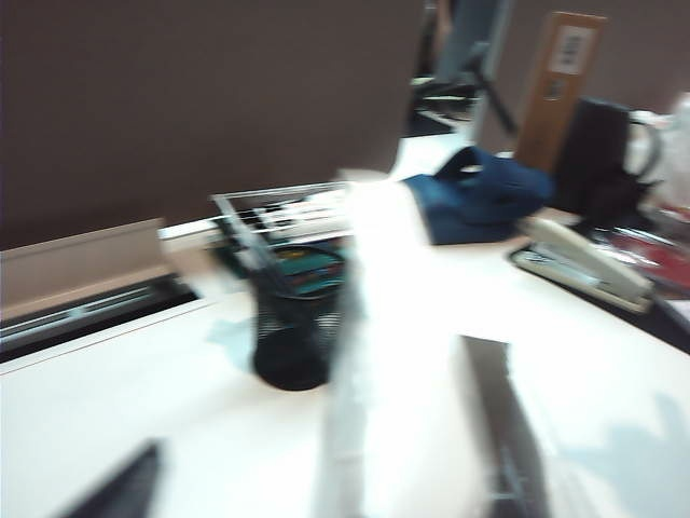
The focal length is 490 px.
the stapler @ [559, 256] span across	2.3 inches
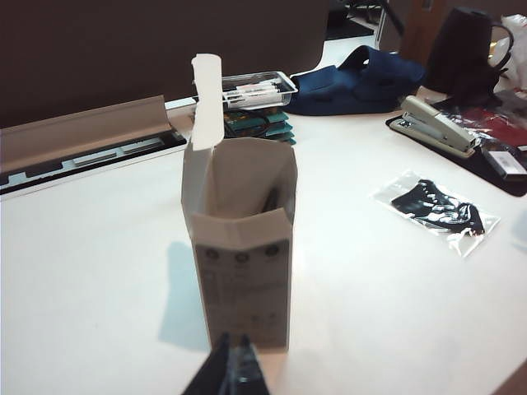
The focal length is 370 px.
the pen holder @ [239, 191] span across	3.0 inches
